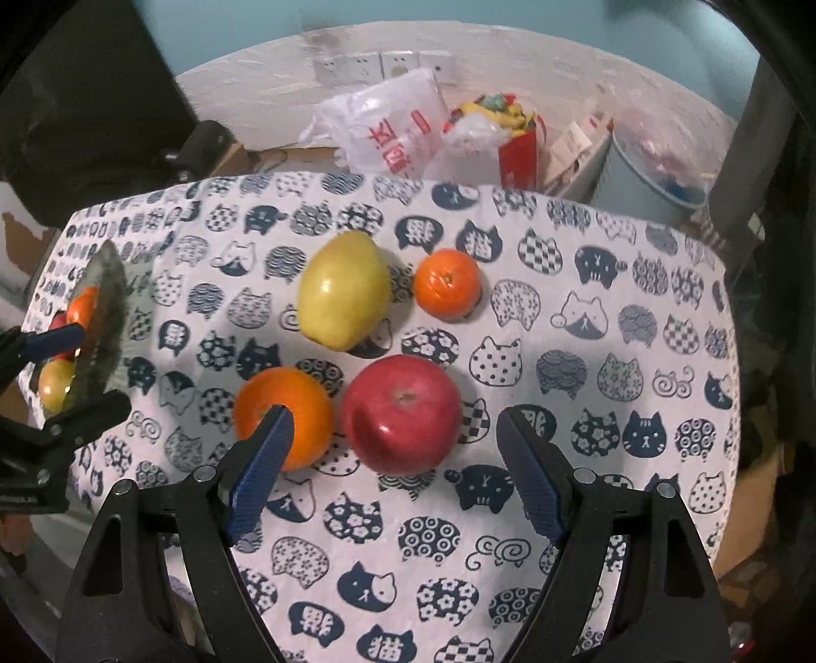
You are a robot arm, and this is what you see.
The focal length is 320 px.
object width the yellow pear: 6.0cm
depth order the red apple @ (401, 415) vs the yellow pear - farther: the yellow pear
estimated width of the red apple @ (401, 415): 6.5cm
